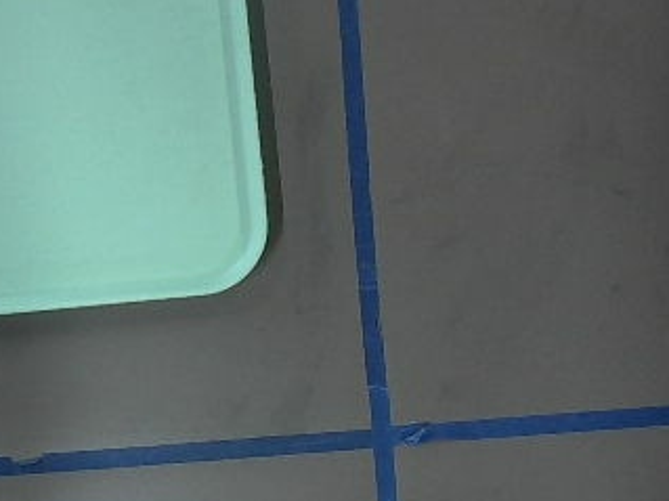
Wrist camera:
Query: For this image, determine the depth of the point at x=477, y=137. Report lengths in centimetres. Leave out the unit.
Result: 49.5
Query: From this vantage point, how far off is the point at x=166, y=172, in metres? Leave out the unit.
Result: 0.493
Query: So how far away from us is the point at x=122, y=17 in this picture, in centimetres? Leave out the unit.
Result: 49.7
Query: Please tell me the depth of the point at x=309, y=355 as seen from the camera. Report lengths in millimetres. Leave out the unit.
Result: 490
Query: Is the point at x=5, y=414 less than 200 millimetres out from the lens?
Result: nope
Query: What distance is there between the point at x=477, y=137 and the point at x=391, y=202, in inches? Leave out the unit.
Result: 2.1
